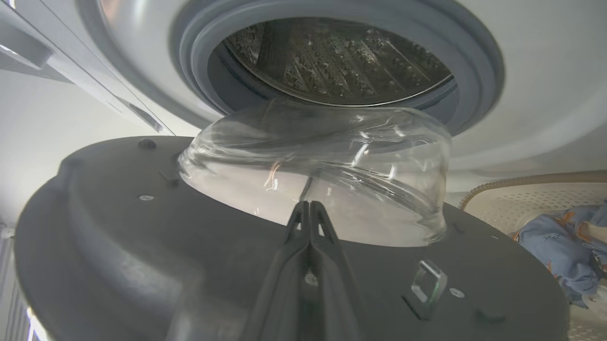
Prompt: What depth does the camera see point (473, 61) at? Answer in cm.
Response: 13.9 centimeters

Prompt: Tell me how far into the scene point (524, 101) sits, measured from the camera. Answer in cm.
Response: 16.7 centimeters

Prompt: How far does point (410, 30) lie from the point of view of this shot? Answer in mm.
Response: 127 millimeters

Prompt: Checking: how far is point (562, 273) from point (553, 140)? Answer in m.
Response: 0.217 meters

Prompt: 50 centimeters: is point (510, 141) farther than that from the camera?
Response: No

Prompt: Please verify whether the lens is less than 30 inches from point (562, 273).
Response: Yes

